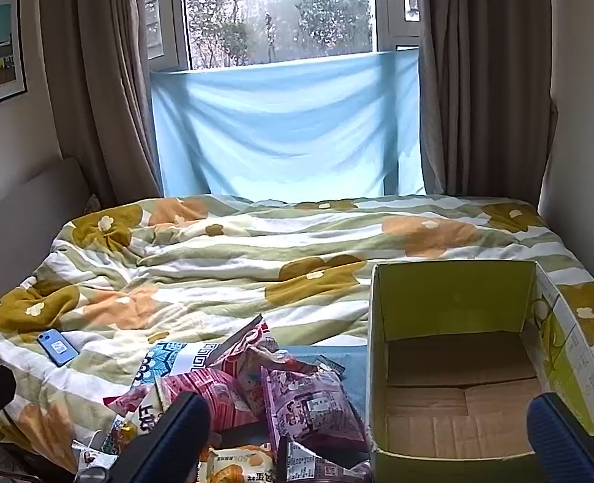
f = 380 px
- From the camera's point of view, is point (146, 118) or point (555, 429) farther away?
- Point (146, 118)
- Can you tell if point (340, 180) is more than 3 m away from the camera? Answer yes or no.
- No
- Distance of point (85, 422) from the lens?
- 0.72 m
- Is it point (433, 170) or point (527, 224) that's closer to the camera?
- Point (527, 224)
- How far off is point (146, 118) from point (308, 163)?
- 0.78 m
- Distance of point (433, 170) relative to point (85, 422)?
- 1.51 m
